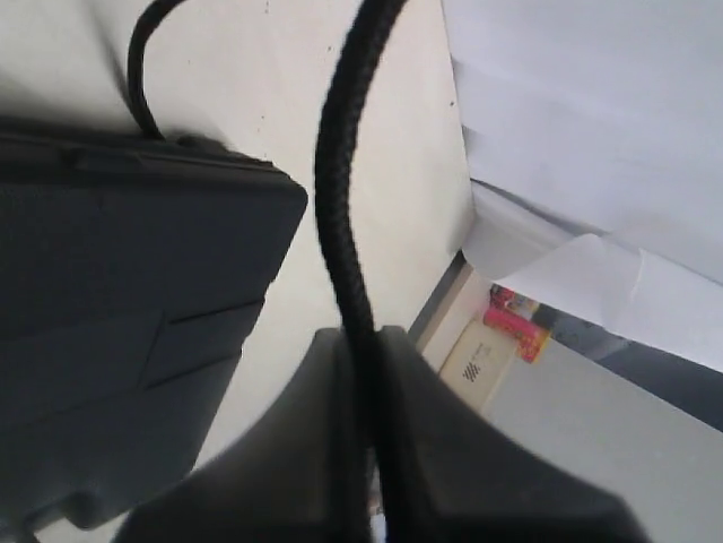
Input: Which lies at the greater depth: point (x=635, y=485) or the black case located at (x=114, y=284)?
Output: point (x=635, y=485)
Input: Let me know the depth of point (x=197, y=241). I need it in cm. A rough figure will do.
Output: 25 centimeters
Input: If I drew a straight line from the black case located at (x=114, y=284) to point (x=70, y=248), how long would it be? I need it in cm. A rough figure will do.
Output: 3 centimeters
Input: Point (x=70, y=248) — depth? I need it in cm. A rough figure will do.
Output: 19 centimeters
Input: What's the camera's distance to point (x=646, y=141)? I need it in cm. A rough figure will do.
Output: 51 centimeters
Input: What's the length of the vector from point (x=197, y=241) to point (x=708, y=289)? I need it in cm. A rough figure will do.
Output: 68 centimeters
